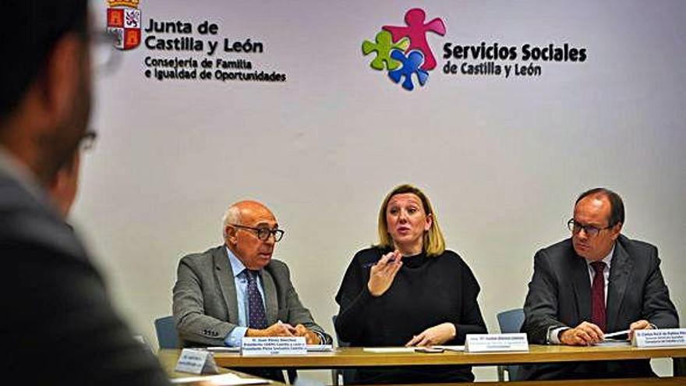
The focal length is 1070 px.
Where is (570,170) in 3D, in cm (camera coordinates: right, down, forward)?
(133, -13, 627)

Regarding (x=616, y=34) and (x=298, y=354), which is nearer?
(x=298, y=354)

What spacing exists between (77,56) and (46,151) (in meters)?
0.04

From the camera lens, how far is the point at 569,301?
4742 mm

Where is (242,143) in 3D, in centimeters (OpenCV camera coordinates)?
(-56, -28, 591)

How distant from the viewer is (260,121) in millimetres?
5938

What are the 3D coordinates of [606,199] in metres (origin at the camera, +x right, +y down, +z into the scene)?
(1.21, 0.03, 4.91)

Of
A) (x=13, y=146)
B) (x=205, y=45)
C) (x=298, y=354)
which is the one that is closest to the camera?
(x=13, y=146)

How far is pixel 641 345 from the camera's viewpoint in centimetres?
437

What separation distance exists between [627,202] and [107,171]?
9.83 feet

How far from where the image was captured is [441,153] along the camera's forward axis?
6.12 meters

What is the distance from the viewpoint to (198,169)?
19.2ft

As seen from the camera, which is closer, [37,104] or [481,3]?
[37,104]

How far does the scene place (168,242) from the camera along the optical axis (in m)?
5.80

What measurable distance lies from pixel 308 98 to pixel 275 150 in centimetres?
34

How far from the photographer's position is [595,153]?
630 cm

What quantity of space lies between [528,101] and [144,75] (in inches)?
86.7

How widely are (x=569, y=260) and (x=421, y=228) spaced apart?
678mm

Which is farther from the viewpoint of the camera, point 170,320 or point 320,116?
point 320,116

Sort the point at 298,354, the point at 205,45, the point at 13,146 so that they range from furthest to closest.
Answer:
1. the point at 205,45
2. the point at 298,354
3. the point at 13,146

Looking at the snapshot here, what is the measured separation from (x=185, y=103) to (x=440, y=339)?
215 centimetres

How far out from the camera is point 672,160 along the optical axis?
20.8ft

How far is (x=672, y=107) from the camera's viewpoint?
6.32m
